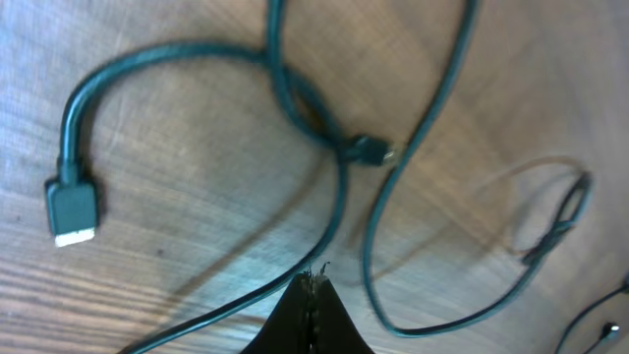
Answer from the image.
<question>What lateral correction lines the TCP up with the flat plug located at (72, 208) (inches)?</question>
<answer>Left: 3.5 in.</answer>
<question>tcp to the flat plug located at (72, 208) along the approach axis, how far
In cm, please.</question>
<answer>Approx. 2.8 cm.</answer>
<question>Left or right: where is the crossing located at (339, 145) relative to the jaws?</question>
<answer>Right.</answer>
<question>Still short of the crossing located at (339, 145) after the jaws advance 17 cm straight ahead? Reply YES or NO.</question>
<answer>NO.</answer>
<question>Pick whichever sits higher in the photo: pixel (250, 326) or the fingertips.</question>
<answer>The fingertips.</answer>
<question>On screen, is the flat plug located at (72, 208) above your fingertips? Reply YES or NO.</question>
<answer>YES.</answer>
